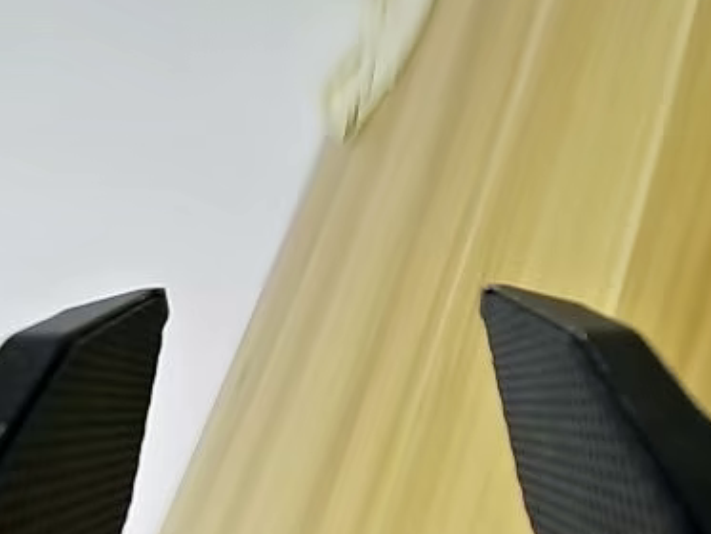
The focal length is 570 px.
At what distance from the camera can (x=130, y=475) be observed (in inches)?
3.29

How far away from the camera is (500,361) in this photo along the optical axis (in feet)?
0.323

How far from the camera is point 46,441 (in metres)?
0.060

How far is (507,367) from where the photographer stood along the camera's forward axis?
0.313ft

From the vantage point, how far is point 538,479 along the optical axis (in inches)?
3.38

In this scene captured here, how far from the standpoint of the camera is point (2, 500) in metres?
0.053
